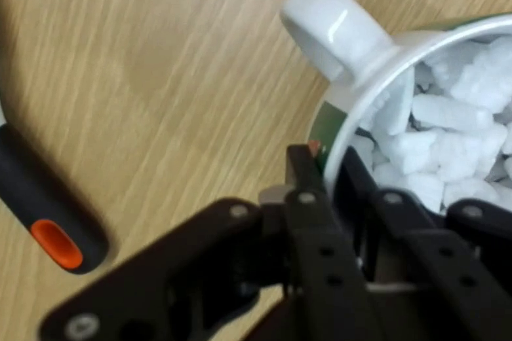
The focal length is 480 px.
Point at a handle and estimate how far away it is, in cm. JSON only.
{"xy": [67, 231], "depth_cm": 28.4}
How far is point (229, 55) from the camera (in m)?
0.257
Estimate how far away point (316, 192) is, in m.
0.131
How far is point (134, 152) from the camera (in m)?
0.289
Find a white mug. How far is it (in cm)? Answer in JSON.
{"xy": [361, 56], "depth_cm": 14.8}
